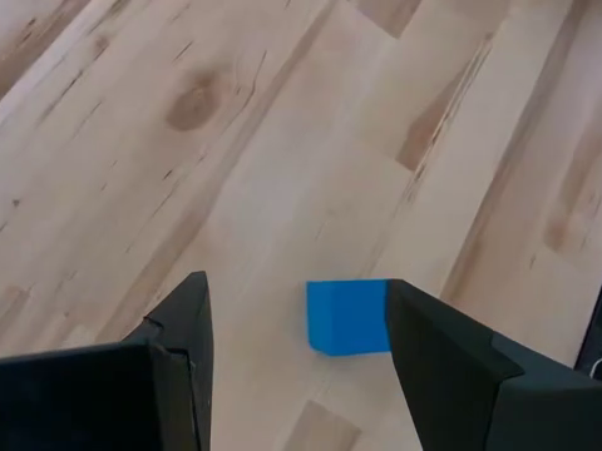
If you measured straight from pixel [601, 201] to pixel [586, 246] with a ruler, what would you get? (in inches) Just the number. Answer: 1.3
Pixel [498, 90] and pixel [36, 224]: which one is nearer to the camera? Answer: pixel [36, 224]
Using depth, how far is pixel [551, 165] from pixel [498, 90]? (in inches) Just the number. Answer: 2.2
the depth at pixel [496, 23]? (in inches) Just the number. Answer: 10.2
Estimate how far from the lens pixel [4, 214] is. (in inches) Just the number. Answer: 6.5
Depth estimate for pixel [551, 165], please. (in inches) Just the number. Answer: 10.0
